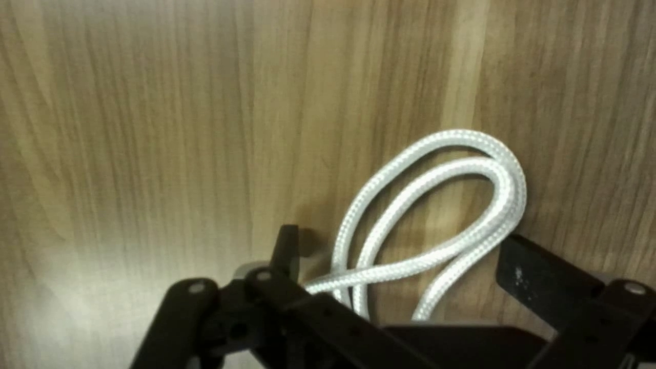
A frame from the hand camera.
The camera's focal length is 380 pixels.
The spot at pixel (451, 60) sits 0.14 meters from the camera.
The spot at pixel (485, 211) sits 0.15 meters from the camera.
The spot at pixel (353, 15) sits 0.14 meters from the camera.
